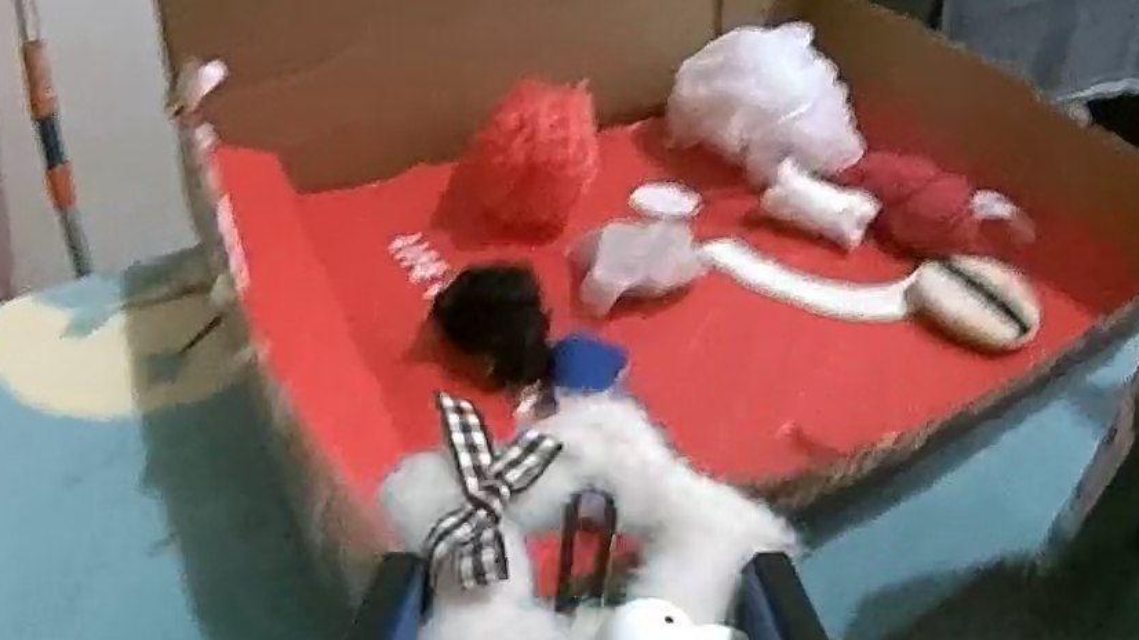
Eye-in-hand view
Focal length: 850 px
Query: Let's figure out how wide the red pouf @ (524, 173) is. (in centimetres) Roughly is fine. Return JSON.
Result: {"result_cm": 5}
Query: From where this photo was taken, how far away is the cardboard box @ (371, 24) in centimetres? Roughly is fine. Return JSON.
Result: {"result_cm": 33}
